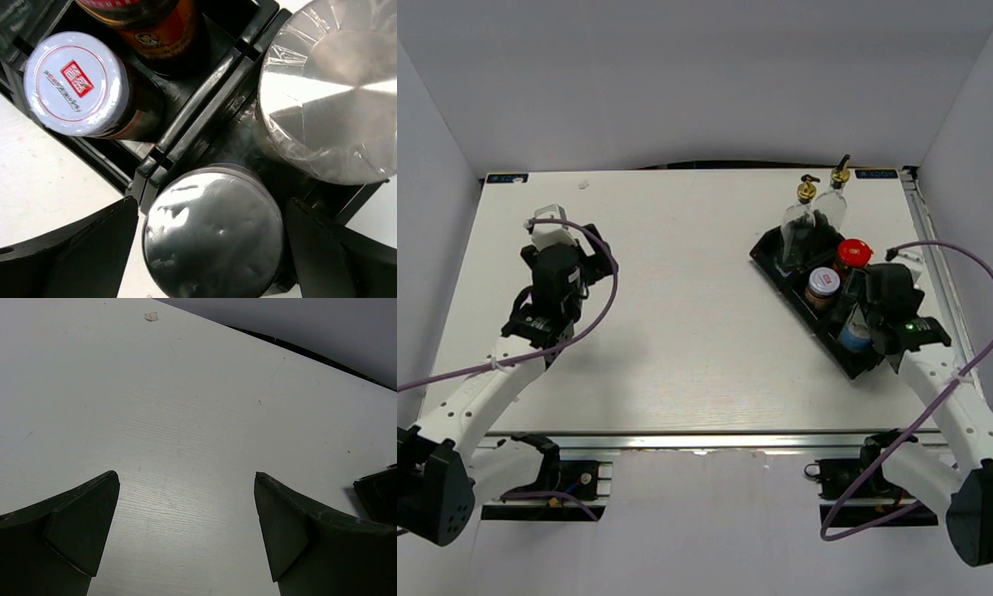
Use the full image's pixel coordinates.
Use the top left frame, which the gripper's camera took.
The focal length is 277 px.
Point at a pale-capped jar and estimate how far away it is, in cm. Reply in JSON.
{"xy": [72, 83], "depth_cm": 16.0}
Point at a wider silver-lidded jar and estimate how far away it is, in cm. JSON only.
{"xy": [350, 92], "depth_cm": 9.0}
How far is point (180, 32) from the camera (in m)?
0.180
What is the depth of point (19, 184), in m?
0.272
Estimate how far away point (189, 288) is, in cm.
11.0
